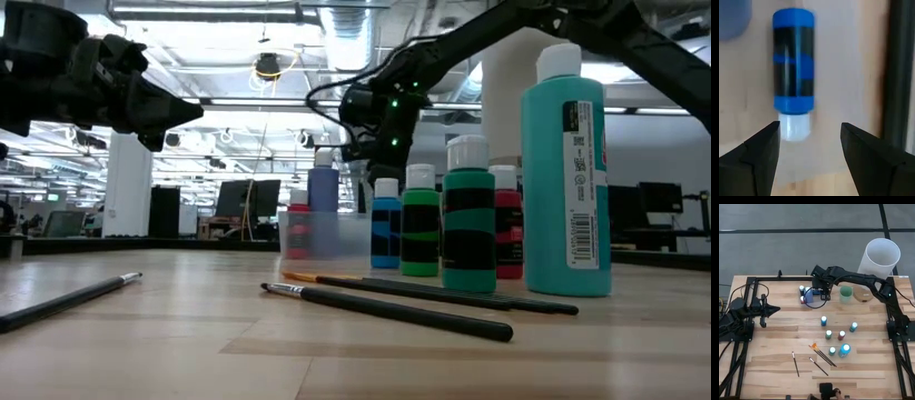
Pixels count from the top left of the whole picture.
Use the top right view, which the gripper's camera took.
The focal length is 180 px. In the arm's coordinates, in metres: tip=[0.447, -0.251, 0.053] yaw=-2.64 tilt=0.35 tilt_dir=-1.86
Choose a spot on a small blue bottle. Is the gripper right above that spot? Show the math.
Small blue bottle: pixel (793, 60)
Where the gripper would land: (798, 118)
Gap right in the image: about -0.005 m
Gap up in the image: about 0.044 m
Image right, in the arm's axes = (cos(yaw), sin(yaw)) = (cos(-2.64), sin(-2.64)) = (-0.877, -0.481)
Image up, in the arm's axes = (-sin(yaw), cos(yaw)) = (0.481, -0.877)
Move = gap right * image right + gap up * image up = -0.005 * (-0.877, -0.481) + 0.044 * (0.481, -0.877) = (0.026, -0.036) m
Goal = tip + move = (0.447, -0.251) + (0.026, -0.036) = (0.473, -0.287) m
Length of the move = sqrt(0.026^2 + (-0.036)^2) = 0.044 m
Lined up (within 0.02 m)? 0.044 >= 0.02, so no
